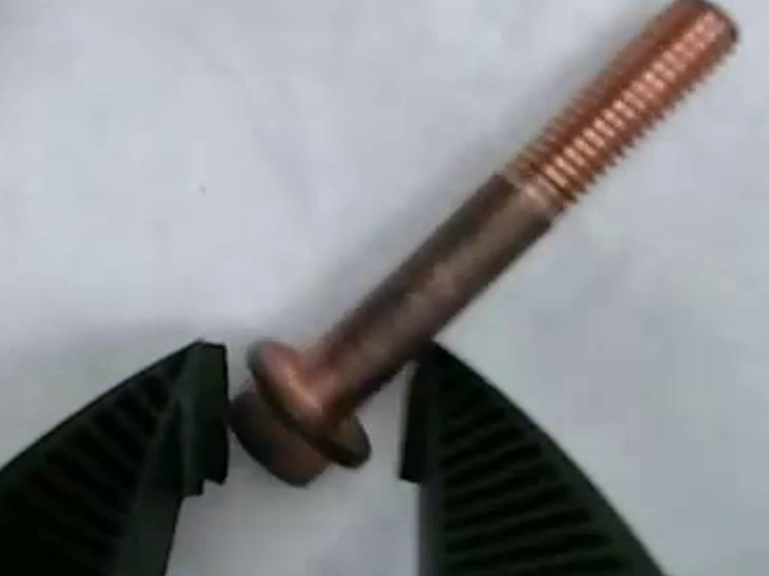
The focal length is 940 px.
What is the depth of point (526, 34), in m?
0.12
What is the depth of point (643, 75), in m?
0.12
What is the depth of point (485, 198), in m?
0.12
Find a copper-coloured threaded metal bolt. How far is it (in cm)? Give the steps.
Position in the image: (481, 231)
Edges: (250, 450), (726, 57)
Apparent size = √((726 − 250)² + (450 − 57)²) = 617 px
Real size ≈ 8.0 cm
Depth = focal length × real size ÷ apparent size = 940 × 8.0 ÷ 617 = 12.2 cm
